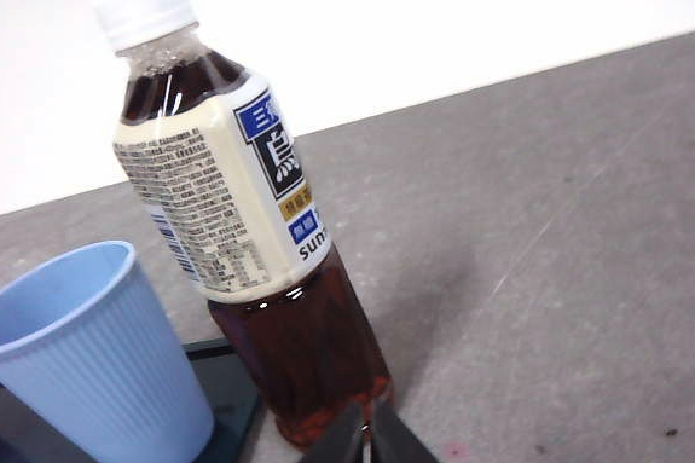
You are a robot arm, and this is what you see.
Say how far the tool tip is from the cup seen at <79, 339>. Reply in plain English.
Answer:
Distance from the fingertips to the cup seen at <79, 339>: 0.156 meters.
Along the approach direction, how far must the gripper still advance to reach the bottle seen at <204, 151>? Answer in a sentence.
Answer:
Measured along the approach axis, the fingertips are short of the bottle by 0.076 meters.
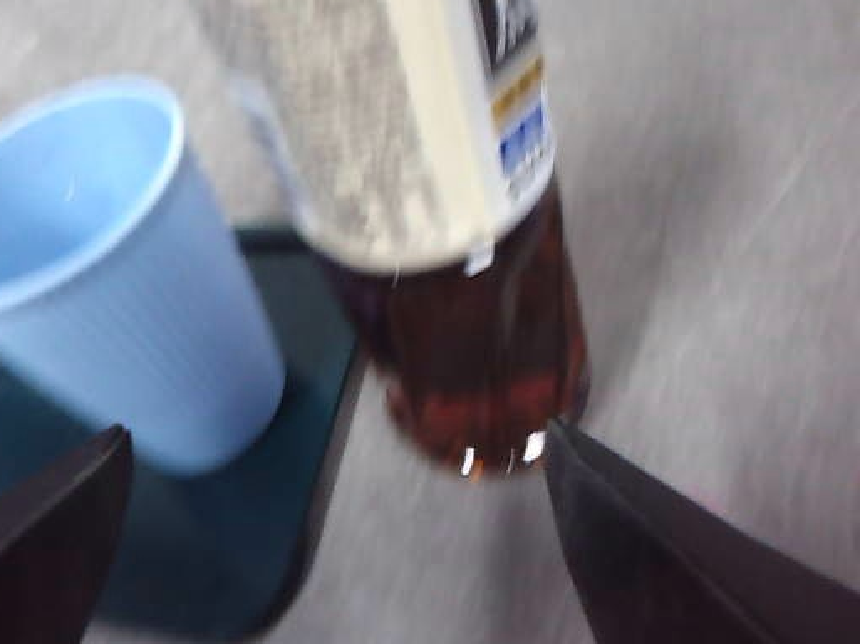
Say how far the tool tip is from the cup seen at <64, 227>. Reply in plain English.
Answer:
Distance from the fingertips to the cup seen at <64, 227>: 0.163 meters.
